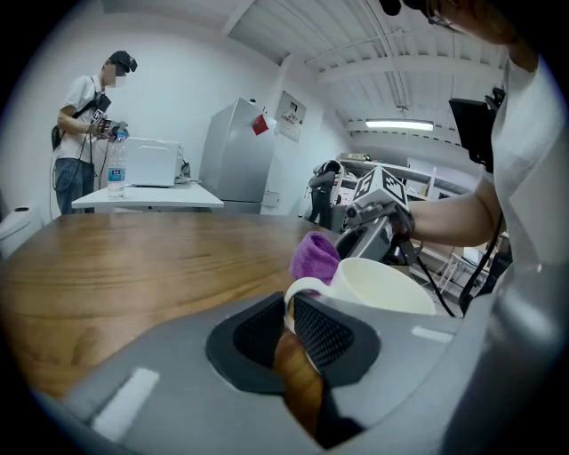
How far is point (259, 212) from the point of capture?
147.0 centimetres

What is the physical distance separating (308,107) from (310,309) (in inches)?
103.72

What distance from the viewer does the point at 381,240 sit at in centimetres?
15.0

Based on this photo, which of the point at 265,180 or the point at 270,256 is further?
the point at 265,180

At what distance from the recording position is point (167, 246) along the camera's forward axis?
0.205 m

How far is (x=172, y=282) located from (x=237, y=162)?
113.7 cm

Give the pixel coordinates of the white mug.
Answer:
(383,287)

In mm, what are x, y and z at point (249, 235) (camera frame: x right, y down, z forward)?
(-104, 24, 357)

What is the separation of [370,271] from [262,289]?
0.482 ft

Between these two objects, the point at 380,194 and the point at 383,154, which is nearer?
the point at 380,194

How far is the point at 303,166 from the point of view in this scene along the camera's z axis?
2181 millimetres

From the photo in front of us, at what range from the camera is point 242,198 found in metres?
1.229

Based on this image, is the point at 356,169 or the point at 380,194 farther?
the point at 356,169

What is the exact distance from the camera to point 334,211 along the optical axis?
1.277 m

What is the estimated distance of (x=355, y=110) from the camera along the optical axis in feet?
7.523

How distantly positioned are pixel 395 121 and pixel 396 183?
2.858 m

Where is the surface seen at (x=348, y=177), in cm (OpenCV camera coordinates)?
(144.3, -119.6, 294.4)

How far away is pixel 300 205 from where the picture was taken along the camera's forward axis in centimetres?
246.8
